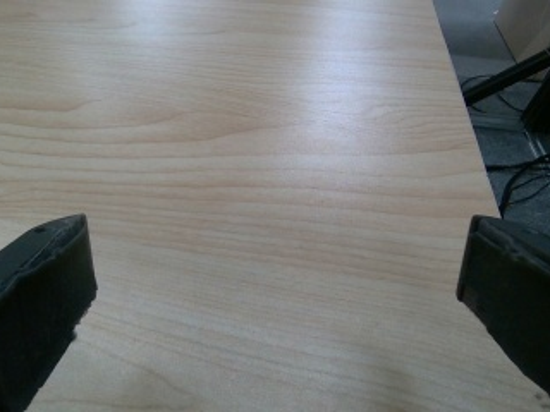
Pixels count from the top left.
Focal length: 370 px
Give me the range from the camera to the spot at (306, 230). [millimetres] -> The spot at (306, 230) sits about 146 millimetres away.
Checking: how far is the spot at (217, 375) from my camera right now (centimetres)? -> 10.9 centimetres or so.
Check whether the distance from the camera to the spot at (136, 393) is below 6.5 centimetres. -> nope
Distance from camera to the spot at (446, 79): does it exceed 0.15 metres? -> yep
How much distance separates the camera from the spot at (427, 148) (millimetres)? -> Somewhere near 182 millimetres.
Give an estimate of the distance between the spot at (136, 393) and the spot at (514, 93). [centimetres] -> Close to 186.9 centimetres.
